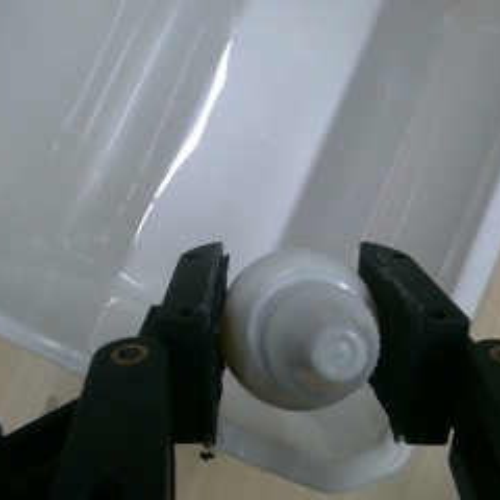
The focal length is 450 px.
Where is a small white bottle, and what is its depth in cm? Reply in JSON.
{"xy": [301, 340], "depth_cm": 7.8}
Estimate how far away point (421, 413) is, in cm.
7.7
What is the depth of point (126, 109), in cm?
25.8
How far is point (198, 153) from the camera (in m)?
0.254
